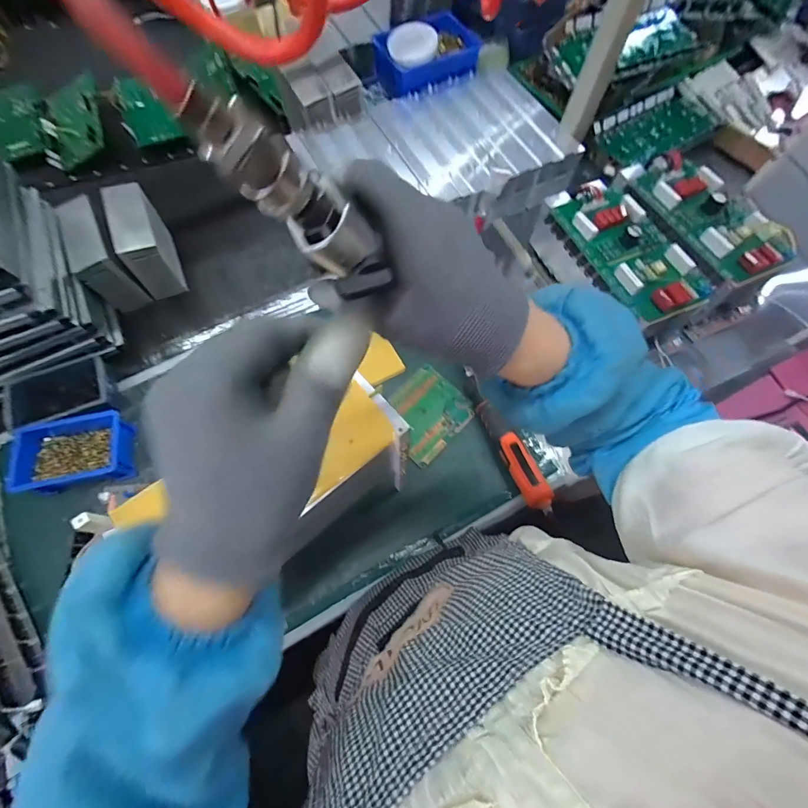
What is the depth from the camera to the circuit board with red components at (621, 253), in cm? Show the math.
Opposite edges: (575, 194), (687, 309)
True span across the line of sight ≈ 26.4 cm
Apparent span = sqrt((687 - 575)^2 + (309 - 194)^2) = 161 px
Focal length ≈ 390 px
Depth = focal length * true span / apparent span = 390 * 26.4 / 161 = 64.0 cm
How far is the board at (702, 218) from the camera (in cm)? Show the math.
Opposite edges: (652, 161), (773, 272)
True span across the line of sight ≈ 27.5 cm
Apparent span = sqrt((773 - 652)^2 + (272 - 161)^2) = 164 px
Depth = focal length * true span / apparent span = 390 * 27.5 / 164 = 65.4 cm
